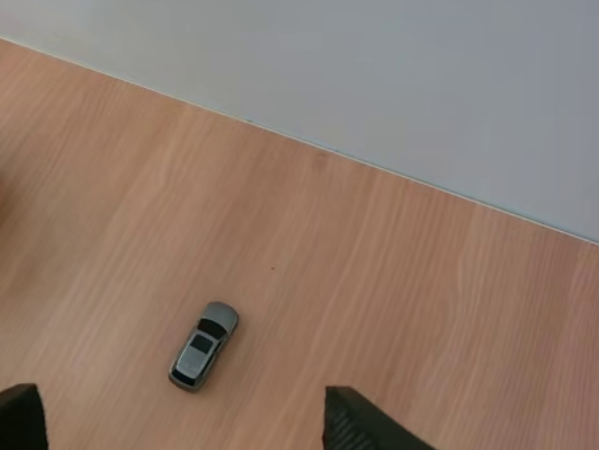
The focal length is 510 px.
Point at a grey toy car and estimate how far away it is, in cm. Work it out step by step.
Position in the image: (219, 320)
Edges: (180, 386), (227, 305)
Apparent size = √((227 − 180)² + (386 − 305)²) = 94 px
Actual size ≈ 6.6 cm
Distance from the camera = focal length × actual size ÷ apparent size = 510 × 6.6 ÷ 94 = 35.8 cm
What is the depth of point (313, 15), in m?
0.320
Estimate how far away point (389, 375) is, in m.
0.361
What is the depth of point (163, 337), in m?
0.379
